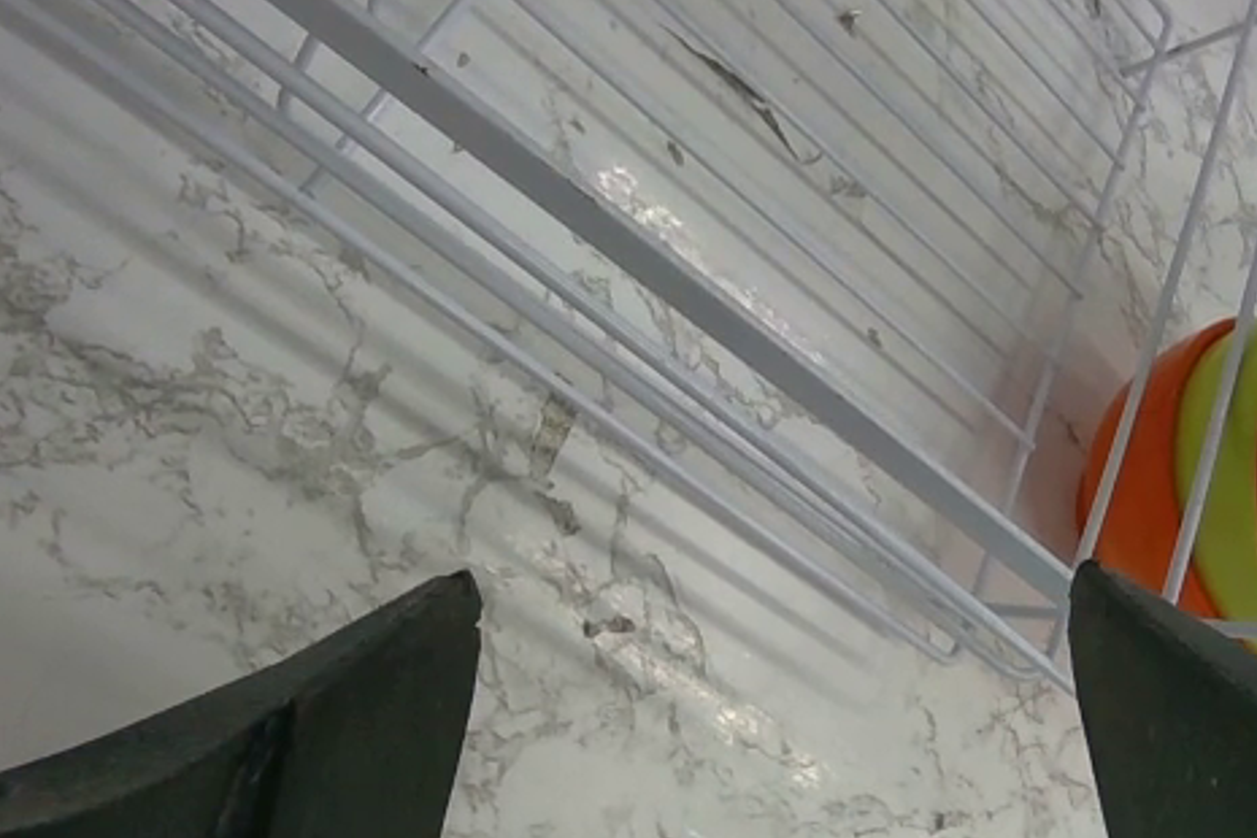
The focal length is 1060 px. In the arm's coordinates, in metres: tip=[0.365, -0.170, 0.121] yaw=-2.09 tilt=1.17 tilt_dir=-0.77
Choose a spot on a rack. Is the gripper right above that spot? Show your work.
Rack: at (812, 309)
Going straight down, the gripper lands at: (532, 640)
Gap right in the picture ≈ 0.078 m
Gap up in the picture ≈ 0.096 m
Picture right, in the arm's axes = (cos(yaw), sin(yaw)) = (cos(-2.09), sin(-2.09)) = (-0.496, -0.868)
Picture up, in the arm's axes = (-sin(yaw), cos(yaw)) = (0.868, -0.496)
Move = gap right × picture right + gap up × picture up = 0.078 × (-0.496, -0.868) + 0.096 × (0.868, -0.496) = (0.045, -0.115) m
Goal = tip + move = (0.365, -0.170) + (0.045, -0.115) = (0.410, -0.285) m
Distance to move = √(0.045² + (-0.115)²) = 0.123 m
Lined up (within 0.02 m)? 0.123 ≥ 0.02, so no
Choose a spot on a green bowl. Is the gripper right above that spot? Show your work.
Green bowl: at (1234, 566)
Going straight down, the gripper lands at: (532, 640)
Gap right in the picture ≈ 0.165 m
Gap up in the picture ≈ 0.019 m
Picture right, in the arm's axes = (cos(yaw), sin(yaw)) = (cos(-2.09), sin(-2.09)) = (-0.496, -0.868)
Picture up, in the arm's axes = (-sin(yaw), cos(yaw)) = (0.868, -0.496)
Move = gap right × picture right + gap up × picture up = 0.165 × (-0.496, -0.868) + 0.019 × (0.868, -0.496) = (-0.065, -0.153) m
Goal = tip + move = (0.365, -0.170) + (-0.065, -0.153) = (0.300, -0.323) m
Distance to move = √((-0.065)² + (-0.153)²) = 0.166 m
Lined up (within 0.02 m)? 0.166 ≥ 0.02, so no
